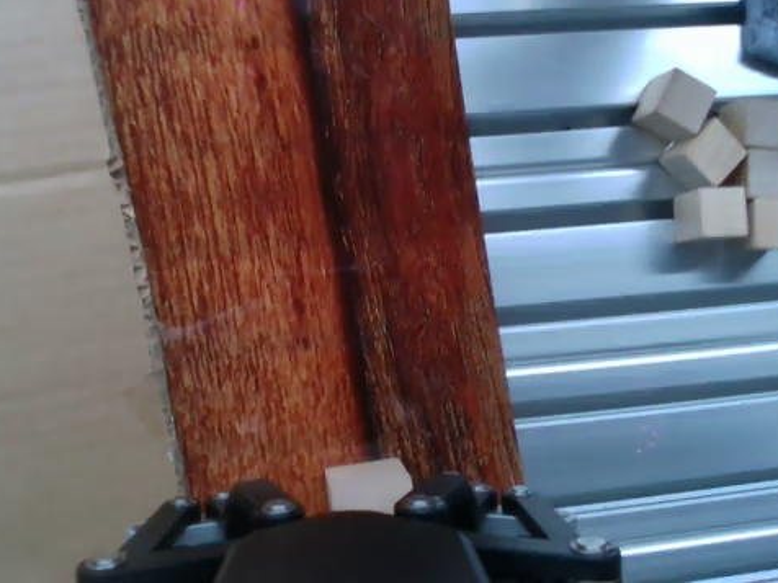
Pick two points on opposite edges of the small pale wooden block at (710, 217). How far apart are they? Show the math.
Actual size ~ 1.9 cm
Edges: (708, 188), (712, 236)
Apparent size = sqrt((712 - 708)**2 + (236 - 188)**2) = 48 px
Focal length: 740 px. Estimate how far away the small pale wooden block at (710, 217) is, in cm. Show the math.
Depth = focal length * actual size / apparent size = 740 * 1.9 / 48 = 29.3 cm
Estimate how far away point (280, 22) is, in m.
0.288
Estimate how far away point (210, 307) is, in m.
0.286
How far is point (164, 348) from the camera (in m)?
0.284
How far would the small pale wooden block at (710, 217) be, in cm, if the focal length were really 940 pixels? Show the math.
Depth = focal length * actual size / apparent size = 940 * 1.9 / 48 = 37.2 cm
